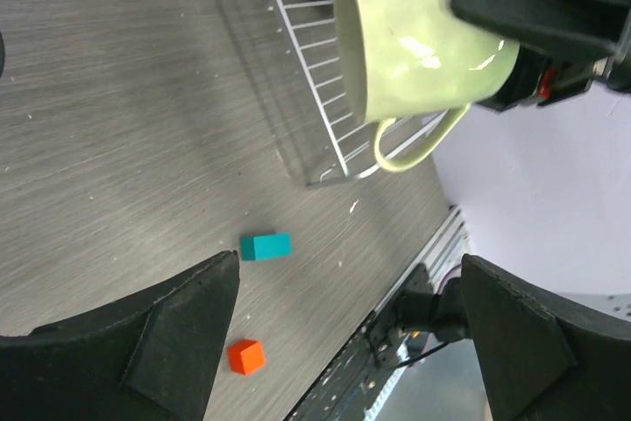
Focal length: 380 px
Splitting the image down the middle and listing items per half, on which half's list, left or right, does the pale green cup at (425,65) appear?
right

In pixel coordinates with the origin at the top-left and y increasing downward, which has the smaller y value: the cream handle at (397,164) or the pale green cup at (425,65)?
the pale green cup

